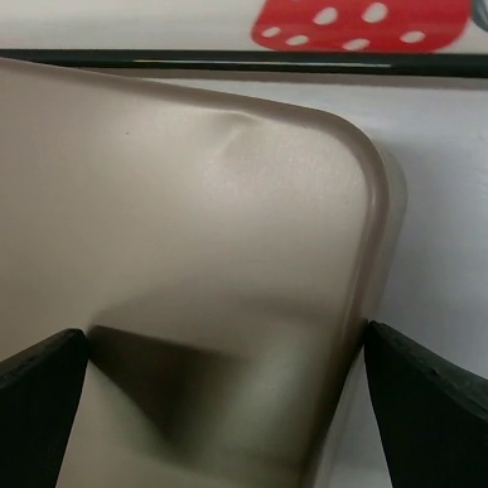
From the jaws, how far left or right is the lid located at (47,199)?
1. 5.3 cm left 2. 5.3 cm right
1
Ignoring left-right and up-down, how far ahead of the fingers along the tool axis is the lid located at (47,199)?
1. 3.2 cm 2. 6.5 cm
1
